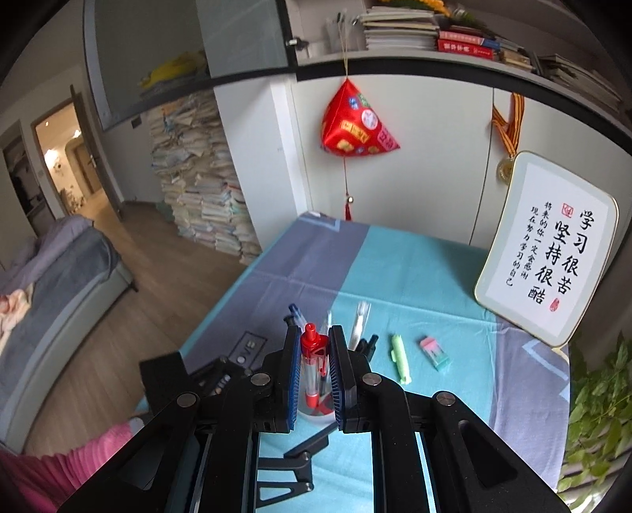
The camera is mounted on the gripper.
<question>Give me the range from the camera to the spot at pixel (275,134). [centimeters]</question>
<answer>60.0</answer>
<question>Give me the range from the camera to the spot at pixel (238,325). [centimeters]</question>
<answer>34.8</answer>
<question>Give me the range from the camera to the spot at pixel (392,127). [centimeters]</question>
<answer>49.3</answer>
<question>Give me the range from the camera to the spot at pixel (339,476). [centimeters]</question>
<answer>18.5</answer>
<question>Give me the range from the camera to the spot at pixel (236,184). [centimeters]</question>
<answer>96.4</answer>
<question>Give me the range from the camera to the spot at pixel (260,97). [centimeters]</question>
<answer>53.0</answer>
